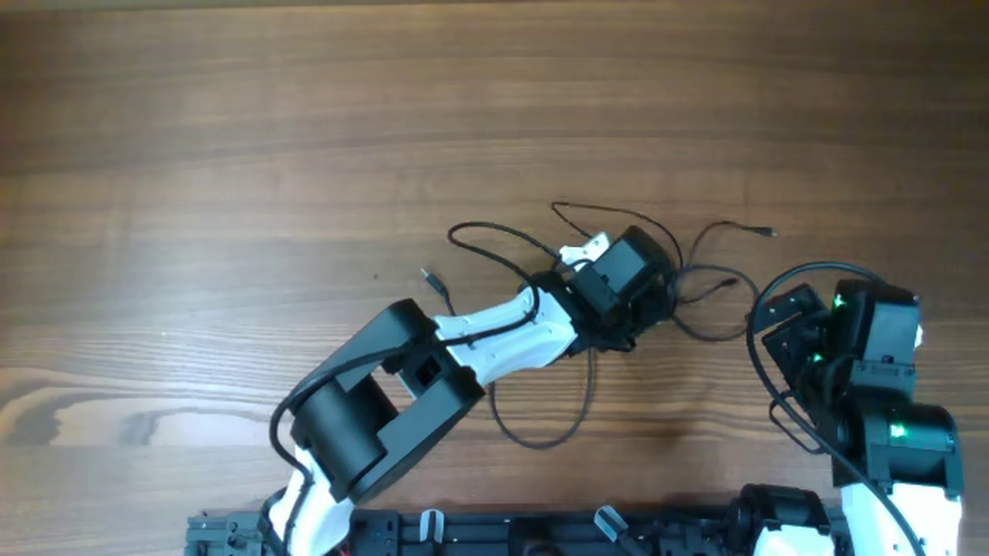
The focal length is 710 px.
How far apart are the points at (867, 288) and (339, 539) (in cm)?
52.6
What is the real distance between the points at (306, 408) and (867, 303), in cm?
42.7
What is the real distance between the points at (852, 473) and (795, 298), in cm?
21.4
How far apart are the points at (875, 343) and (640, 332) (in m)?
0.30
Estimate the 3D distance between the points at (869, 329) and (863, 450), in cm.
9.5
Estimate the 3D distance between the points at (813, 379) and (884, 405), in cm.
10.0
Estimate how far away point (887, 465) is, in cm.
48.4
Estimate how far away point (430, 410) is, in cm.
47.0
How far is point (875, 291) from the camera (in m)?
0.55
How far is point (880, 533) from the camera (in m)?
0.47
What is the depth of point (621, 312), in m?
0.76
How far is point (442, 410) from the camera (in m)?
0.47
